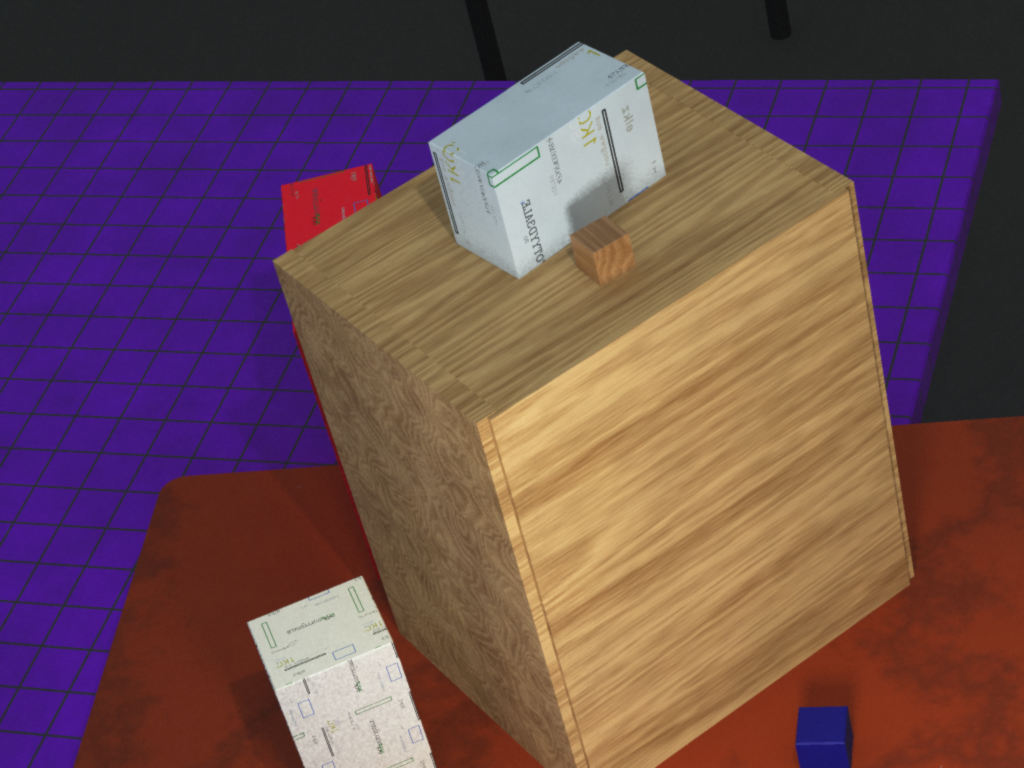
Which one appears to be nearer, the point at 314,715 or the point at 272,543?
the point at 314,715

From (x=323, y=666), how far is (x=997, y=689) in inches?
16.67

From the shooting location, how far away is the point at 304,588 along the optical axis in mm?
1840

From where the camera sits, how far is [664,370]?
1.489 metres

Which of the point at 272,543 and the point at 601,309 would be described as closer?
the point at 601,309

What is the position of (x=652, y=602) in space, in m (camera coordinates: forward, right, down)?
(1.575, 0.085, 0.132)

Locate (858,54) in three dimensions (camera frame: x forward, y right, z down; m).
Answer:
(3.350, 0.445, -0.423)

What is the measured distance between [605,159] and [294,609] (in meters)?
0.352

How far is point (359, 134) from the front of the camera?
2259 millimetres

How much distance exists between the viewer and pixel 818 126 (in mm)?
2129

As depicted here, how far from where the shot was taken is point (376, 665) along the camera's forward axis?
1.600 metres

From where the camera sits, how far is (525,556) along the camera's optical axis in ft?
4.908

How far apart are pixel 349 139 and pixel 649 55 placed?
1254 mm

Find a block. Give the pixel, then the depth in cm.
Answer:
(824, 737), 159.9 cm

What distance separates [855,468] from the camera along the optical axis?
1633mm

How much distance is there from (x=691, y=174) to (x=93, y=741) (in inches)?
22.77

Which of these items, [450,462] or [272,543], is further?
[272,543]

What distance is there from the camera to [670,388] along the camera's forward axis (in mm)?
1499
